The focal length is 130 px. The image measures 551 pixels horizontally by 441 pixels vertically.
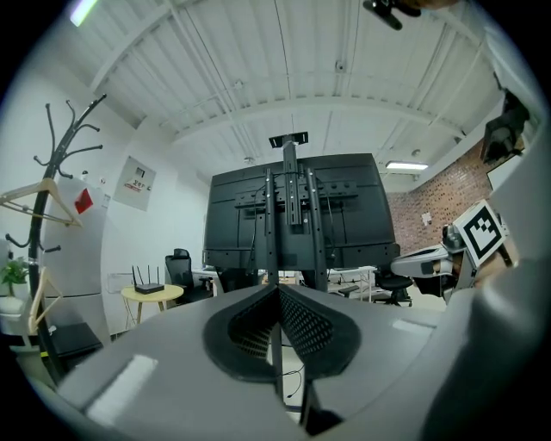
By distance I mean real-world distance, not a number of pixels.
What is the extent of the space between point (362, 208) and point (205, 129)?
212.6cm

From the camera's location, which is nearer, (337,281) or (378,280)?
(378,280)

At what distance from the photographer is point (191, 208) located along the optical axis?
2.275 meters

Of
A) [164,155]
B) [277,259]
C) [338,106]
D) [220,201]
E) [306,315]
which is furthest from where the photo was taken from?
[164,155]

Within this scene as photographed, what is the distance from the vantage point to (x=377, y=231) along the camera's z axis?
1.875 feet

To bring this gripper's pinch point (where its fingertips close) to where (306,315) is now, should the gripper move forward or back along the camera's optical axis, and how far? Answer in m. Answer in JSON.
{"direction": "back", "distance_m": 0.038}

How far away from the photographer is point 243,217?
2.546ft

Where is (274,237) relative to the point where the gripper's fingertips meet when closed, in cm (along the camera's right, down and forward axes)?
(-1.2, 1.9, 46.2)

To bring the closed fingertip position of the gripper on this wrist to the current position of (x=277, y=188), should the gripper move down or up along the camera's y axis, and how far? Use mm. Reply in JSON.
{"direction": "up", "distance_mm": 227}

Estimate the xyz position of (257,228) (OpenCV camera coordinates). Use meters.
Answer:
(-0.094, 0.042, 0.703)

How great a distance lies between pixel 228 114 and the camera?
132.3cm

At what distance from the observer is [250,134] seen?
1887mm

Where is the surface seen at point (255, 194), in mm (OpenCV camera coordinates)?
(-108, -147, 698)

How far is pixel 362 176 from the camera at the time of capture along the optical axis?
656mm

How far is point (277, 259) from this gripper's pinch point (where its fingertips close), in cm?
46.2

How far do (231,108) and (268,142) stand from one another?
2.797ft

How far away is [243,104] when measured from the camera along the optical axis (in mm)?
1358

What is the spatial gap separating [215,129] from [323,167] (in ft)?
5.635

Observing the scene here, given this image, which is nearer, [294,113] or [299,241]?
[299,241]

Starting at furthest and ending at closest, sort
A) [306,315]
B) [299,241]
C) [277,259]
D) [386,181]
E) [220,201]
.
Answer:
1. [386,181]
2. [220,201]
3. [299,241]
4. [277,259]
5. [306,315]

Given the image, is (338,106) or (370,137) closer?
(338,106)

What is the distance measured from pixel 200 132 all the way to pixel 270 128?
1072 mm

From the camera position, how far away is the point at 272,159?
8.321ft

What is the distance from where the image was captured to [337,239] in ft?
2.021

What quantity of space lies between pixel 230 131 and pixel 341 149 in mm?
2049

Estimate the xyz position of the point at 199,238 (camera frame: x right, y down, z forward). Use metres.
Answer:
(-1.548, 0.353, 2.426)

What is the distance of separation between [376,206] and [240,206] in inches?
29.70
